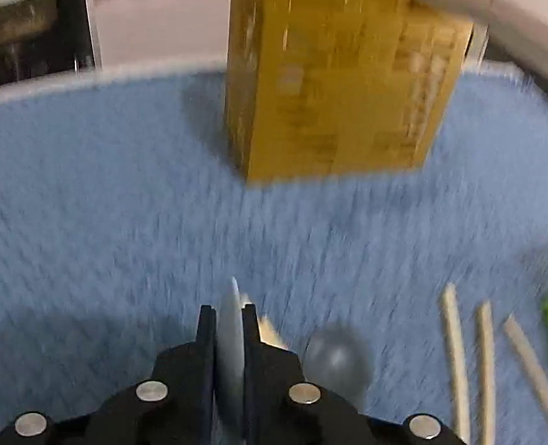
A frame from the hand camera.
When the spot at pixel (19, 299) and the spot at pixel (264, 112) are compared by distance to the camera, the closer is the spot at pixel (19, 299).
From the viewpoint of this photo, the spot at pixel (342, 70) is 21.9 centimeters away.
As the crow flies, the spot at pixel (313, 206) to the spot at pixel (79, 304) is 16.0 centimeters.
The spot at pixel (194, 325) has a depth from the camera of 19.2 centimeters.
For the spot at pixel (313, 206) versus the spot at pixel (79, 304), the deeper object is the spot at pixel (313, 206).
The distance from the camera to the spot at pixel (138, 355) is 17.6 centimeters.
